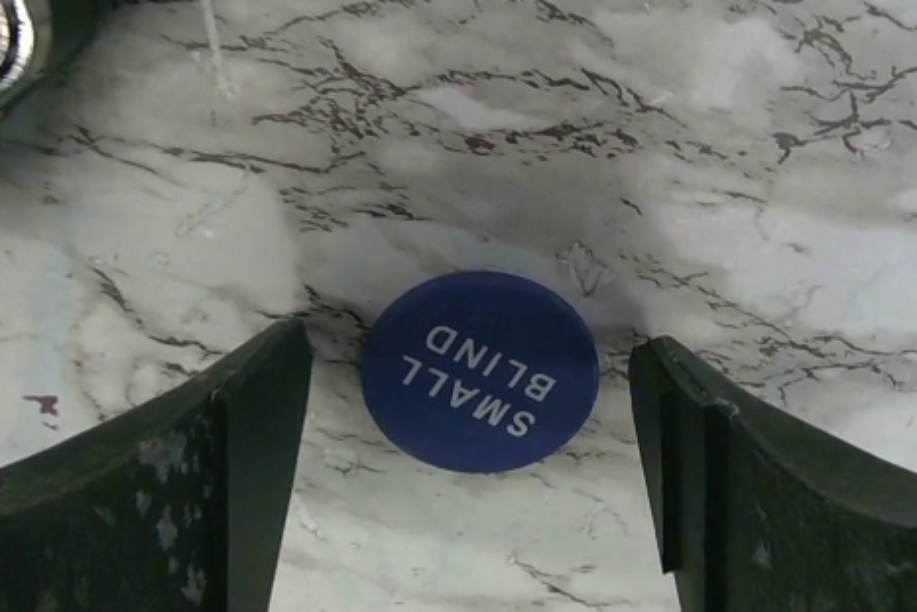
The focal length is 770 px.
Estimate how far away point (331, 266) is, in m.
0.146
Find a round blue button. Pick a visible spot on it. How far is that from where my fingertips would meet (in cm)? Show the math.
Where the fingertips would meet: pixel (473, 354), depth ≈ 14.9 cm
Round blue button: pixel (479, 361), depth ≈ 15.1 cm
Forward = object depth − fingertip depth = 15.1 − 14.9 = 0.2 cm
Right of the fingertips ≈ 0.1 cm
Down from the fingertips ≈ 0.1 cm
Total distance = √(forward² + right² + down²) = √(0.2² + 0.1² + 0.1²) = 0.2 cm
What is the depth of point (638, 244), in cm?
14.6
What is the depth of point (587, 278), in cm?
14.9
